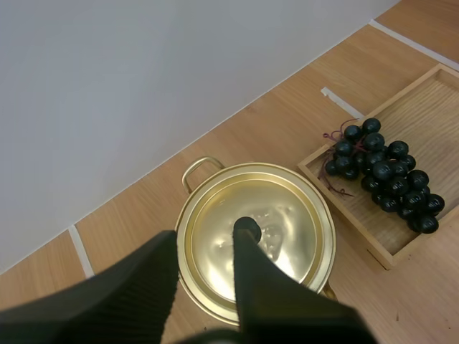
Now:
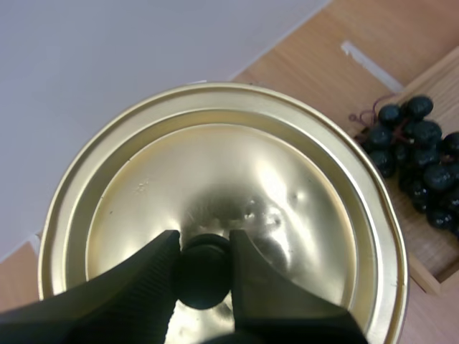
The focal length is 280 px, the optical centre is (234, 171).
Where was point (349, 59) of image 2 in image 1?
[327, 99]
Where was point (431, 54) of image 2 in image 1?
[387, 96]
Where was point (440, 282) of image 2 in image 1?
[393, 255]
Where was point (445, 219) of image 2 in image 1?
[391, 203]
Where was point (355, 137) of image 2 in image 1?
[328, 150]
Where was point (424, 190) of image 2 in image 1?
[376, 183]
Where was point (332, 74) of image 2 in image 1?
[314, 109]
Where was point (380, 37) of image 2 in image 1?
[350, 84]
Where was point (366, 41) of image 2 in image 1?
[340, 87]
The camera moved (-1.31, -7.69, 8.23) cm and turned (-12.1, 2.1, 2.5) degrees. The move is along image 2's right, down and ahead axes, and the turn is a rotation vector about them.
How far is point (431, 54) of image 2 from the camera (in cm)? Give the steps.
In image 1: (387, 96)
Lens distortion: small
Without the rotation = (387, 96) rotated by (12.1, -2.1, -2.5) degrees = (381, 23)
Shift in x = 381 - 431 = -50 px
Pixels from centre = 381 - 234 = 147 px
Depth = (focal length × move right - pixels from centre × move ahead) / shift = (280 × (-1.31) - 147 × 8.23) / (-50) = (-366.8 - 1209.81) / (-50) = -1576.61 / (-50) = 31.5 cm
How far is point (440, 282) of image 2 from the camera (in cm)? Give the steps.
In image 1: (393, 255)
Lens distortion: small
Without the rotation = (393, 255) rotated by (12.1, -2.1, -2.5) degrees = (376, 186)
Shift in y = 186 - 282 = -96 px
Pixels from centre = 186 - 171 = 15 px
Depth = (focal length × move down - pixels from centre × move ahead) / shift = (280 × (-7.69) - 15 × 8.23) / (-96) = (-2153.2 - 123.45) / (-96) = -2276.65 / (-96) = 23.7 cm
